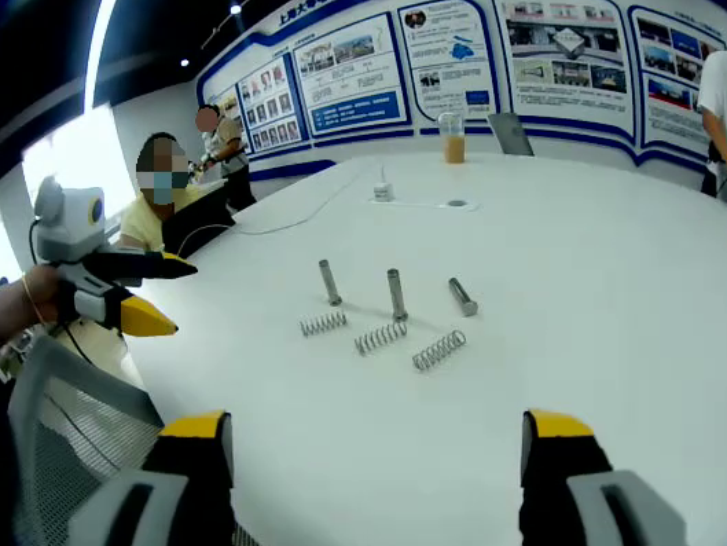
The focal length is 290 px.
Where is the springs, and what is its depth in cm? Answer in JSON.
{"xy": [382, 340], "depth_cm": 28.3}
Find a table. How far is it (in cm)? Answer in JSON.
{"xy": [623, 255], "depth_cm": 32.0}
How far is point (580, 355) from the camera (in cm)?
21.3
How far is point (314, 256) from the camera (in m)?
0.471
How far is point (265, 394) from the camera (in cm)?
24.5
